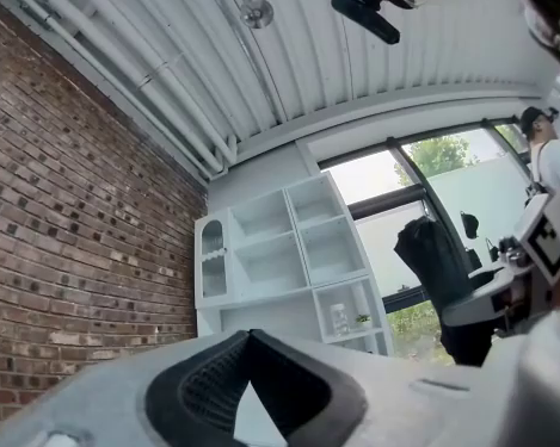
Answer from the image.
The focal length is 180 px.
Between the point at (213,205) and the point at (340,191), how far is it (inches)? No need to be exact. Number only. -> 51
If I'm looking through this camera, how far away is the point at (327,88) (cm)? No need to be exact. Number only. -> 156
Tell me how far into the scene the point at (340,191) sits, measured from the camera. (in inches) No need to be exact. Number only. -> 71
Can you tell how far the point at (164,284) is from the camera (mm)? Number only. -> 900
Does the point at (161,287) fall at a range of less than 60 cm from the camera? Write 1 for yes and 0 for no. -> 0
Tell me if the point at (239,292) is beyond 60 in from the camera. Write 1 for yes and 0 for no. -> 0
